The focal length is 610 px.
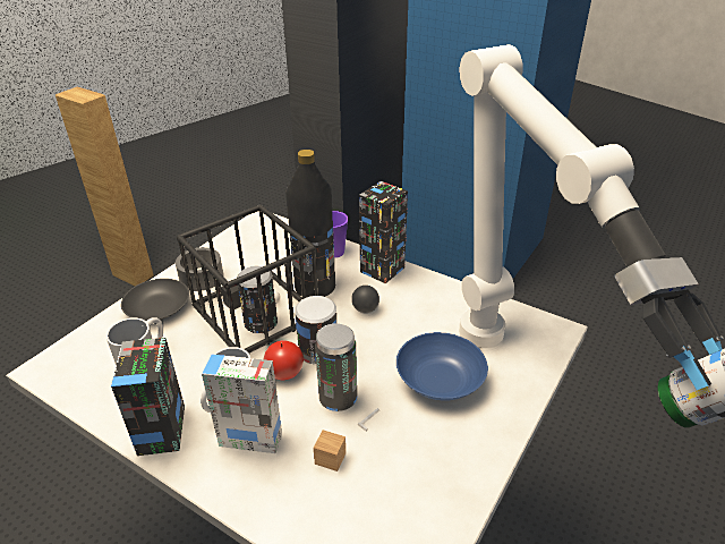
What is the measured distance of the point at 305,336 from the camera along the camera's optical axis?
1072 millimetres

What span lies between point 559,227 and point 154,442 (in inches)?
85.44

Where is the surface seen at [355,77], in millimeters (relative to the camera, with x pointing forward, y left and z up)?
(2163, 26, 694)

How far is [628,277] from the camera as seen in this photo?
70.7 centimetres

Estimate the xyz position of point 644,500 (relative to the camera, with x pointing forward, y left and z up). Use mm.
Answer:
(1616, -751, -609)

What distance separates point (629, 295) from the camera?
0.71 metres

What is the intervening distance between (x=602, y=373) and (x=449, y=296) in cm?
97.7

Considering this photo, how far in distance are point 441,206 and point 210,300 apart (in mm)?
1260

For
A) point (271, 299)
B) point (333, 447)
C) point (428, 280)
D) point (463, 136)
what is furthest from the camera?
point (463, 136)

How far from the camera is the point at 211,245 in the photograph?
3.931ft

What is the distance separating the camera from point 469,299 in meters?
1.11

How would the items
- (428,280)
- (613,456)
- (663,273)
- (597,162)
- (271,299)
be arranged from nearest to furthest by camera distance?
(663,273) → (597,162) → (271,299) → (428,280) → (613,456)

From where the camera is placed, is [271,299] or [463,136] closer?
[271,299]

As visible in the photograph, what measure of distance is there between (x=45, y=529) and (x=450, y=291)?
3.983ft

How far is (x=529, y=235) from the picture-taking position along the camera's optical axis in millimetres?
2385

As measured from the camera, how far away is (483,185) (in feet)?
3.27

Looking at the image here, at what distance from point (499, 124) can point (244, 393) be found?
1.858 feet

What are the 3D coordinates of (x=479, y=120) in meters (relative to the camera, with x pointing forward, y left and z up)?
(0.953, -0.184, 0.238)

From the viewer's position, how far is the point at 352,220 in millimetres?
2489

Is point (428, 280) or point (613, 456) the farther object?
point (613, 456)

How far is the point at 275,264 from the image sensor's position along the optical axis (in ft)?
3.51

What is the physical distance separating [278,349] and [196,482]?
0.825 ft

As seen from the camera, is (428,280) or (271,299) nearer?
(271,299)
